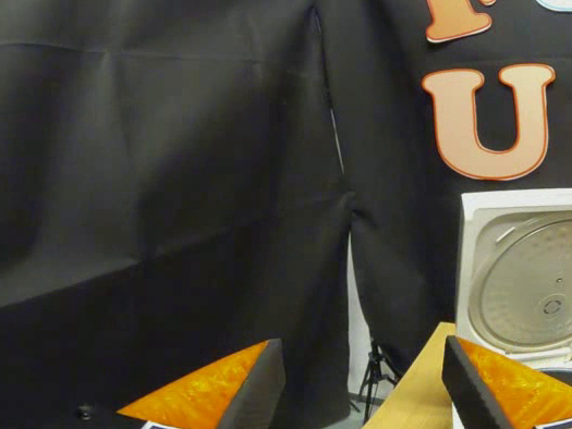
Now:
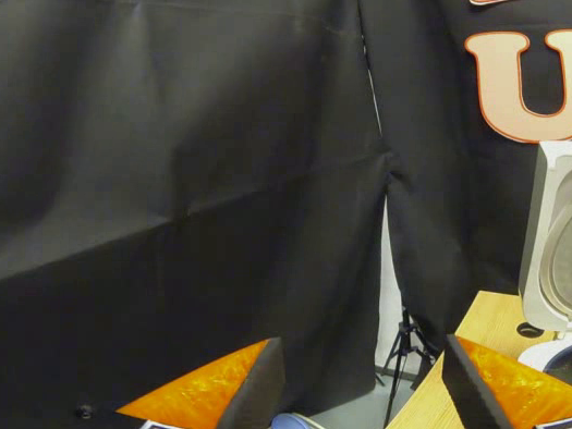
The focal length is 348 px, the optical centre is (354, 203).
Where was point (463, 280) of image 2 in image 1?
[429, 311]
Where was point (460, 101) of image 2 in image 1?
[419, 140]
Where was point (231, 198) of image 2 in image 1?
[196, 240]
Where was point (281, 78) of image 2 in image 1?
[243, 124]
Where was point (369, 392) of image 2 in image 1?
[345, 418]
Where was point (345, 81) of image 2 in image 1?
[307, 121]
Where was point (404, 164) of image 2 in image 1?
[366, 203]
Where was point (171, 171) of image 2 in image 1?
[139, 216]
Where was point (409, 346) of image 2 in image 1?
[379, 374]
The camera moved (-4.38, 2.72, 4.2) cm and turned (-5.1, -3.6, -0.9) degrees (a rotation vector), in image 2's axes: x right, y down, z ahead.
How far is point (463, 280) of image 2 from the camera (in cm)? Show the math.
Same point in image 1: (429, 311)
Lens distortion: too large to triangulate
Estimated depth ≈ 106.2 cm
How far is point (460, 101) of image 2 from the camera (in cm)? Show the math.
Same point in image 1: (419, 140)
Lens distortion: too large to triangulate
Estimated depth ≈ 89.2 cm
